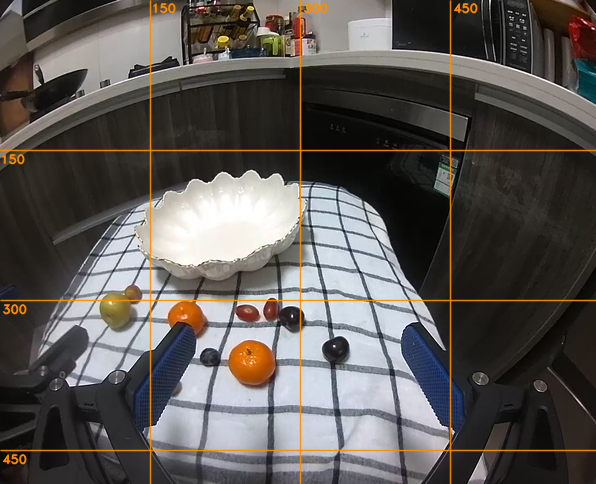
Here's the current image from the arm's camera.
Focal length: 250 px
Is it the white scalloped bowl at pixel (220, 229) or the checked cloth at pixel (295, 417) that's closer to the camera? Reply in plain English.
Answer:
Looks like the checked cloth.
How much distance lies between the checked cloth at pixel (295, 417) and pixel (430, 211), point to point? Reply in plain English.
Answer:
It comes to 49.8 cm.
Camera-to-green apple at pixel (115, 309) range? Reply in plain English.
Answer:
25.4 cm or so.
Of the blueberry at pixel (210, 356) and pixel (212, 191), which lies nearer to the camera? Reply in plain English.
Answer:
Should be the blueberry at pixel (210, 356).
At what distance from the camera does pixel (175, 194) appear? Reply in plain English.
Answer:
Estimated at 45.4 cm.
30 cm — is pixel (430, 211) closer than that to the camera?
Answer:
no
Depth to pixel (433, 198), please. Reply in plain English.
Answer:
Around 49.2 cm.
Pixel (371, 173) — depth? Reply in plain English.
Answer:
About 64.2 cm from the camera.
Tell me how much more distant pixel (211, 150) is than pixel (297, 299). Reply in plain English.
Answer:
by 44.7 cm
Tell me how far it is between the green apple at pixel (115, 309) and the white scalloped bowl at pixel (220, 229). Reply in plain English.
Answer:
It comes to 24.4 cm.
